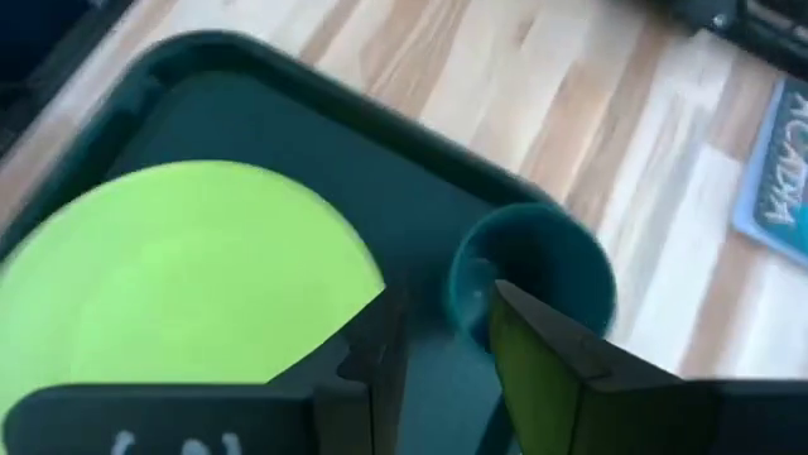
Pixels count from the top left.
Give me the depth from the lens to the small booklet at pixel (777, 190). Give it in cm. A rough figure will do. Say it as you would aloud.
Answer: thirty-five centimetres
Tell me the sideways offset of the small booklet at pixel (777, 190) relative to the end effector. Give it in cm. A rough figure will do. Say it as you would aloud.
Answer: thirty-one centimetres to the right
